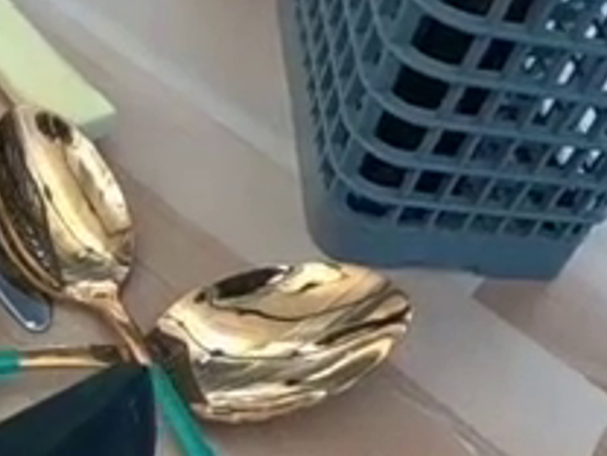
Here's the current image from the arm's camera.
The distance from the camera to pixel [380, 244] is 27.1 cm.
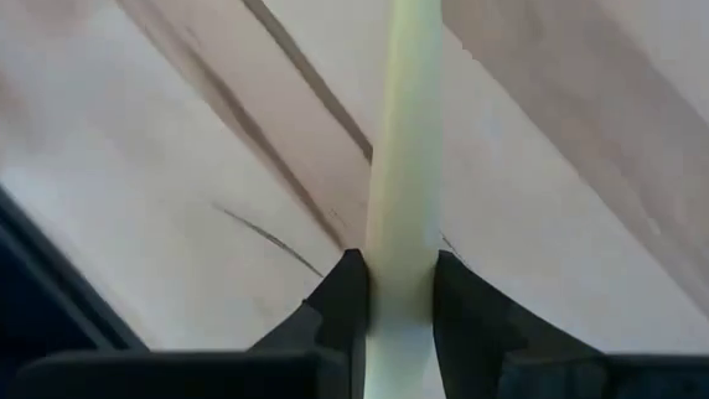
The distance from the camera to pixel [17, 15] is 17.0 cm.
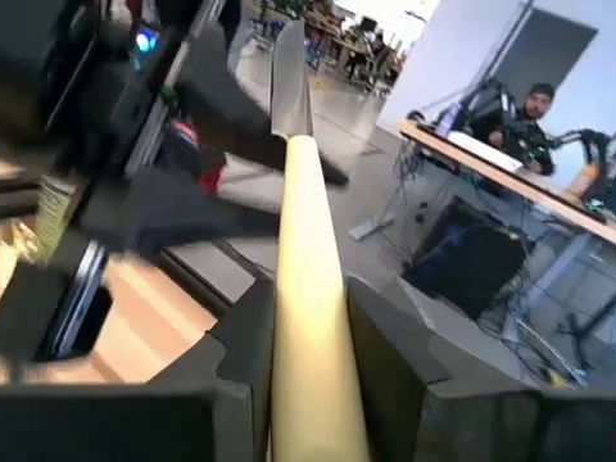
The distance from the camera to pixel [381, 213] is 288.5 cm.
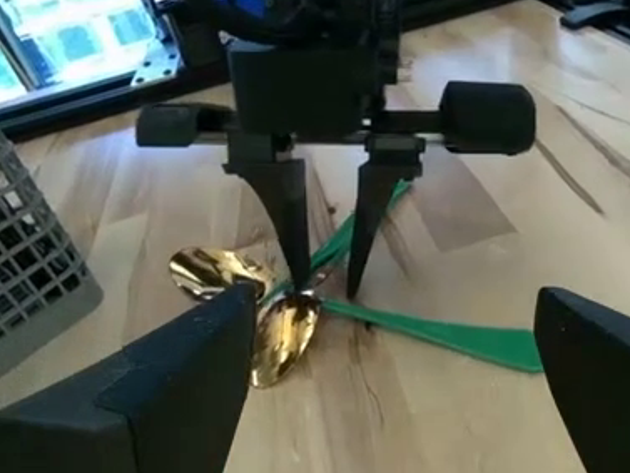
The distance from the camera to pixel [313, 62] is 18.9 cm.
